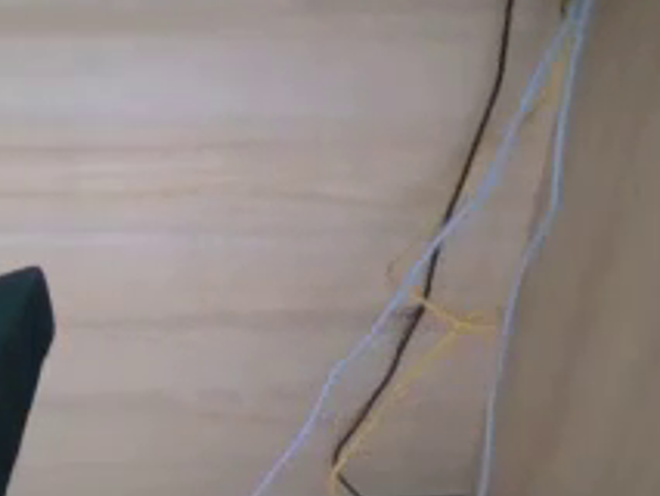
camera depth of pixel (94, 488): 111 centimetres
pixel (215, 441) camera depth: 107 centimetres
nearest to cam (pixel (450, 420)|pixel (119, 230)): pixel (119, 230)
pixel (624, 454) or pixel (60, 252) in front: pixel (624, 454)
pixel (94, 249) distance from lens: 88 centimetres
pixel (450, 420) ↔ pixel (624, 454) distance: 39 centimetres
